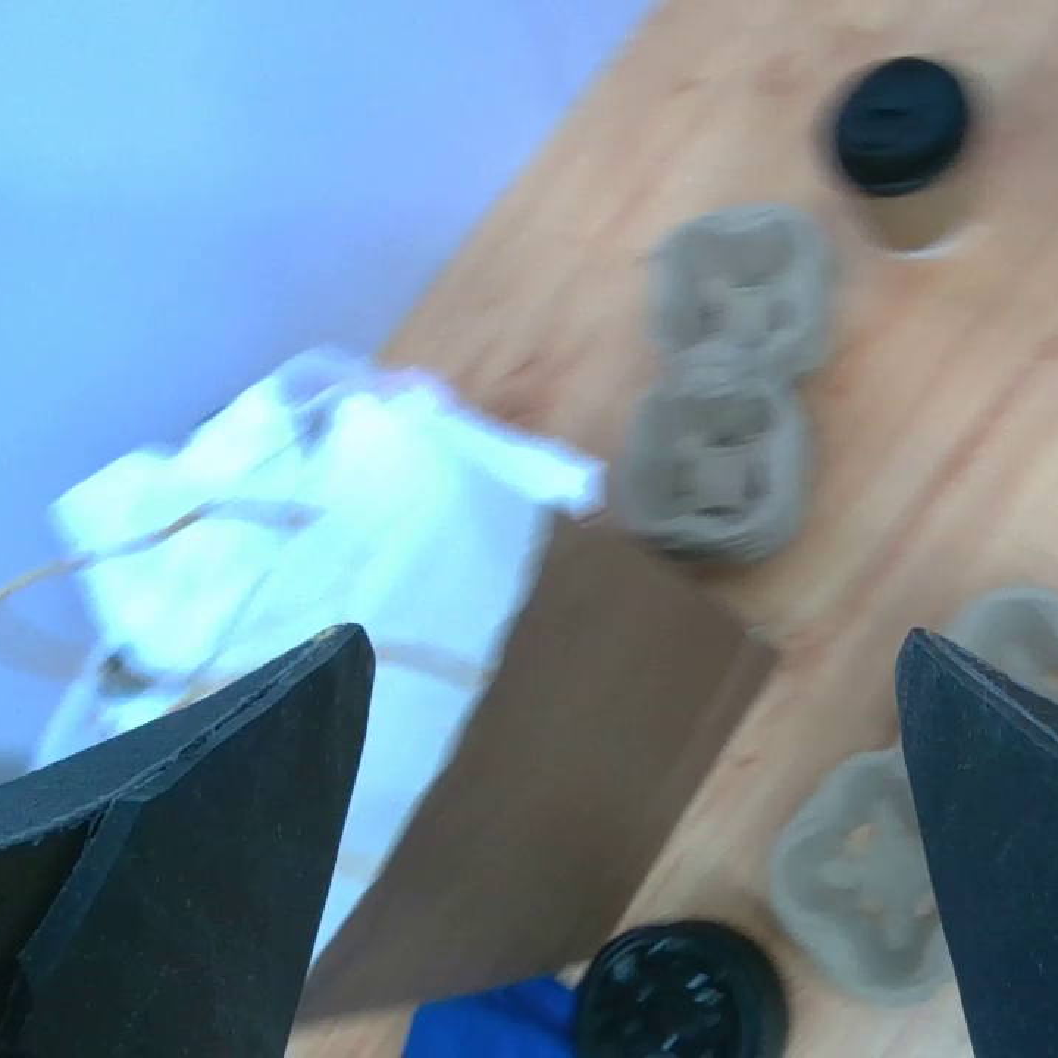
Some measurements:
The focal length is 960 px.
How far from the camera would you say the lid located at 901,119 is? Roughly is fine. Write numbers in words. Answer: fifty-one centimetres
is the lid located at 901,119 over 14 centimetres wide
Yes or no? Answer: no
